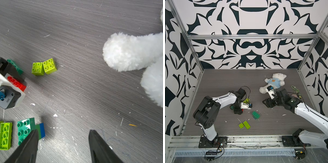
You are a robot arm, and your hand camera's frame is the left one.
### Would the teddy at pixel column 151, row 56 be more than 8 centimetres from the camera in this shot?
Yes.

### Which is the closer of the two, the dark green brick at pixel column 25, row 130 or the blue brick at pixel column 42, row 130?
dark green brick

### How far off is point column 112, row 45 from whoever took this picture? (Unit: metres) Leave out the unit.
0.190

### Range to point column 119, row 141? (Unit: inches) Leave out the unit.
8.1

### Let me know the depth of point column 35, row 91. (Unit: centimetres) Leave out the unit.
25.3

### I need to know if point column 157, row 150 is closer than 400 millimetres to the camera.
Yes.

